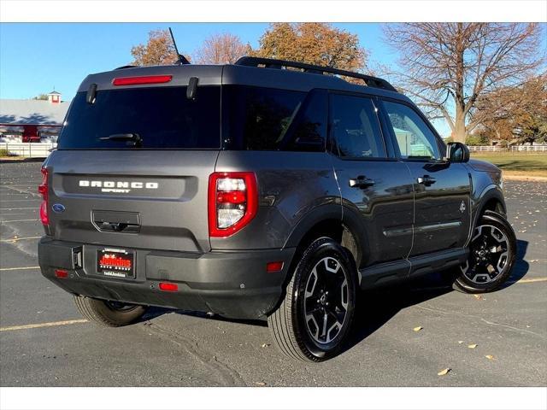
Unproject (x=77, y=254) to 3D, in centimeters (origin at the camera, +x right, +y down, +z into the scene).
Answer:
(-136, 34, 417)

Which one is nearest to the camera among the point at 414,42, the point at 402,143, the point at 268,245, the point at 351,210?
the point at 268,245

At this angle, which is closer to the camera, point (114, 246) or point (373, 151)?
point (114, 246)

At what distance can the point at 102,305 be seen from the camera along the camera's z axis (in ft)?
16.4

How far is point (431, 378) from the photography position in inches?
157

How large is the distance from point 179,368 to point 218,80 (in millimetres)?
1982

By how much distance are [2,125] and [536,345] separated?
78.3m

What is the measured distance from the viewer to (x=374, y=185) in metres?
4.79

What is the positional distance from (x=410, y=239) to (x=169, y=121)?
7.81 feet

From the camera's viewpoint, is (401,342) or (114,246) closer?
(114,246)

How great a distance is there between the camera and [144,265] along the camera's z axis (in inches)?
153

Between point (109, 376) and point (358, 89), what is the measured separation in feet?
9.77

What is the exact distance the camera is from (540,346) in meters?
4.72

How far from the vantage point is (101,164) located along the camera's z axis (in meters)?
4.14

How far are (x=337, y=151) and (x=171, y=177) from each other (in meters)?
1.39

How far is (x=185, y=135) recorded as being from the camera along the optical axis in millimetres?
3961

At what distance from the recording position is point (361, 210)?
15.2 feet

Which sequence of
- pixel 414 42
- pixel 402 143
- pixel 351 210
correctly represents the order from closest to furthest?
pixel 351 210 → pixel 402 143 → pixel 414 42

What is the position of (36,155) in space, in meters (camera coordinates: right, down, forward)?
(-24.12, -5.00, 61.22)

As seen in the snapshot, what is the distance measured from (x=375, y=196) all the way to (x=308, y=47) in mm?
31214

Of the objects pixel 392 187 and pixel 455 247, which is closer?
pixel 392 187

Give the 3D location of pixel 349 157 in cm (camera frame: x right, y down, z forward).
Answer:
(59, -37, 469)

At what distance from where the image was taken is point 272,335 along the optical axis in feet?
13.7
